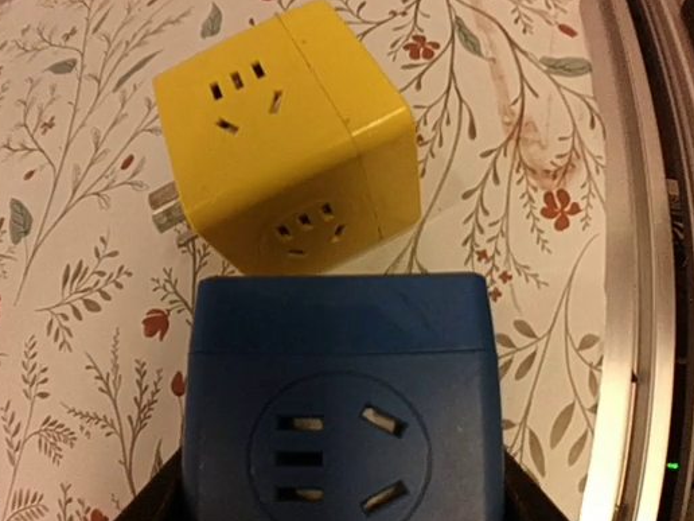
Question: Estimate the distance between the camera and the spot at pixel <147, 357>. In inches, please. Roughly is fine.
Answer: 6in

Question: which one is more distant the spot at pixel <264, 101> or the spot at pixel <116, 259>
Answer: the spot at pixel <116, 259>

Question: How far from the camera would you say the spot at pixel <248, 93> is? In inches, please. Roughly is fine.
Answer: 4in

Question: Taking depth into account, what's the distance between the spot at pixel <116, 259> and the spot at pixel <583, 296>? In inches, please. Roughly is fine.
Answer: 7in

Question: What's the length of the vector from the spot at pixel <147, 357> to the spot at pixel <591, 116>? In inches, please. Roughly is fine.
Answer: 8in

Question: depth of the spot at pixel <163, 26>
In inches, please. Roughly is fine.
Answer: 9in

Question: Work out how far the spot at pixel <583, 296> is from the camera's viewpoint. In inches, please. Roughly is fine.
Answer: 5in

